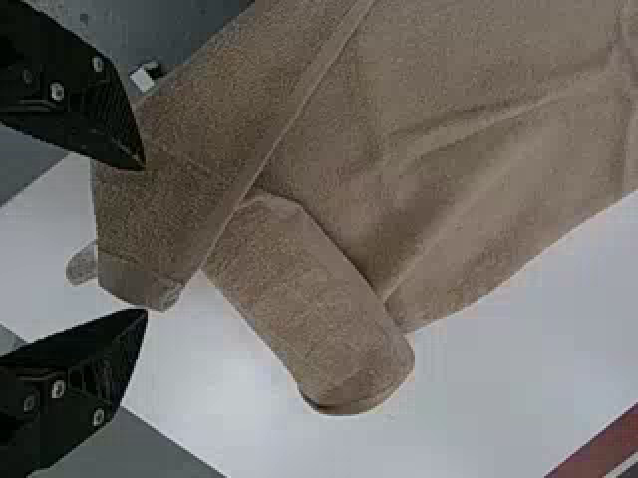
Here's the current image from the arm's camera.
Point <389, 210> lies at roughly 30.0cm from the camera.
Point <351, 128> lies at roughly 27.4cm from the camera.
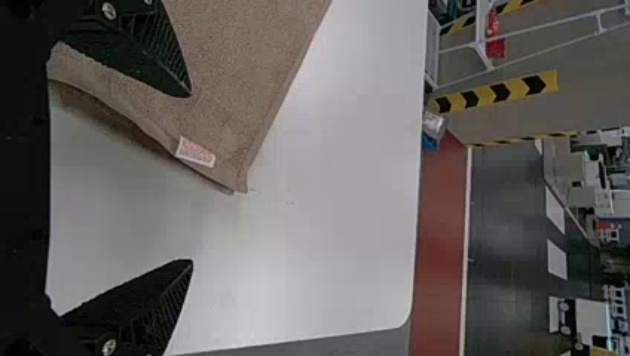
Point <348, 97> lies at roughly 41.4cm from the camera.
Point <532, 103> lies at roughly 210.4cm from the camera.
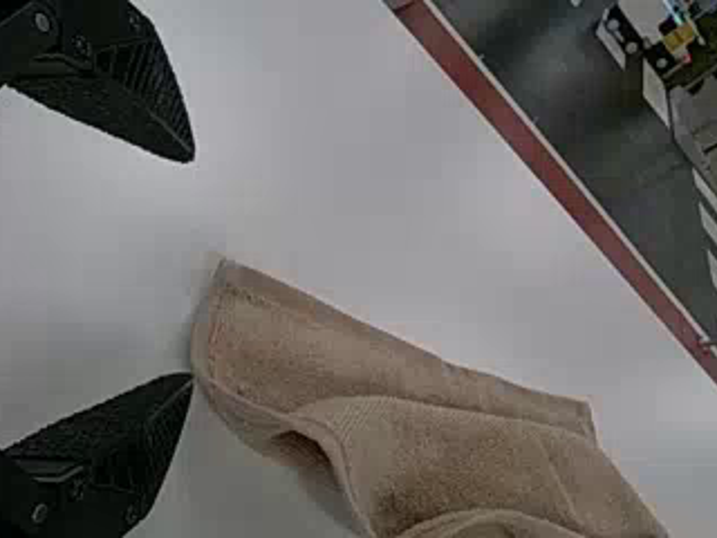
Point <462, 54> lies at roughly 275.1cm from the camera.
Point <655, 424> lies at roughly 46.5cm from the camera.
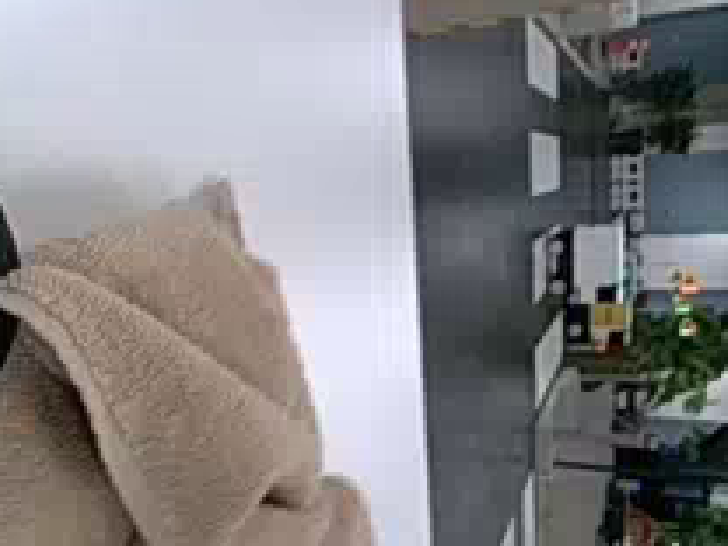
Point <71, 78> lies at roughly 26.2cm from the camera.
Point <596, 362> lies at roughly 877.9cm from the camera.
